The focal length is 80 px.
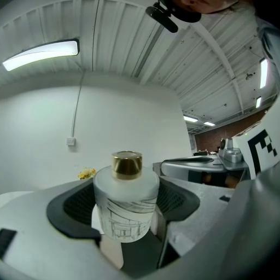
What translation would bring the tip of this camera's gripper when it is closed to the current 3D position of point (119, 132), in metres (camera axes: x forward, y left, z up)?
(0.887, 0.243, 0.145)

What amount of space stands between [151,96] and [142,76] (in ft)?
1.35

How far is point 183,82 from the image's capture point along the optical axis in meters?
1.63

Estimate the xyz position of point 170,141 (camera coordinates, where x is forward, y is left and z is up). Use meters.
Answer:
(1.352, -0.501, -0.023)

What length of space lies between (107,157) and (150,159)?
0.55m

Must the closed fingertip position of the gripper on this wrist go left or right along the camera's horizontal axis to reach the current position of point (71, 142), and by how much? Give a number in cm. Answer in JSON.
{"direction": "left", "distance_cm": 70.5}

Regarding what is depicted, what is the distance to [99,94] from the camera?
98.3cm

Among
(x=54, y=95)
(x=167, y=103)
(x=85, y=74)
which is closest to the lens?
(x=54, y=95)

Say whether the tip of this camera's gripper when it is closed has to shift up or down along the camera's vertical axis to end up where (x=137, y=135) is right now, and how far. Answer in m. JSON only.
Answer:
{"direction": "up", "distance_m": 0.115}

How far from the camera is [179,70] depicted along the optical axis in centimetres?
131.3

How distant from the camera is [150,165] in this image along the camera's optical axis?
1.09 m

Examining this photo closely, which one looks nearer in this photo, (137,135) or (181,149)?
(137,135)

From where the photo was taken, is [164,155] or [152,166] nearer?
[152,166]

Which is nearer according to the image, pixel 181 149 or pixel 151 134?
pixel 151 134

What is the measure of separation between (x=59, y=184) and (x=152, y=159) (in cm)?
117.4

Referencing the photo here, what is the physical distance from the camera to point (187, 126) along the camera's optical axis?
497.7 centimetres

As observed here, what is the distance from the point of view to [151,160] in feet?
3.64

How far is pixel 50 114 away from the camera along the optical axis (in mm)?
643

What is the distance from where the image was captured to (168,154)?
4.172 ft

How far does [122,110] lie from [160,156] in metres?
0.85

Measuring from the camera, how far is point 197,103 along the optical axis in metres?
2.54

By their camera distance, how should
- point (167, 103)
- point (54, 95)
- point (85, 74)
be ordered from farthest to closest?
point (167, 103) > point (85, 74) > point (54, 95)

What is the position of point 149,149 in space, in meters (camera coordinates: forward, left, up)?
(1.138, -0.132, -0.131)

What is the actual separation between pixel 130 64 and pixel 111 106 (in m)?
0.88

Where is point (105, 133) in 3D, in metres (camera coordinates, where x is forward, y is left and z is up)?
(0.920, 0.403, 0.082)

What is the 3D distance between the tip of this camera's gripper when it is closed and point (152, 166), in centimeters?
105.7

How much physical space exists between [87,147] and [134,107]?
857 millimetres
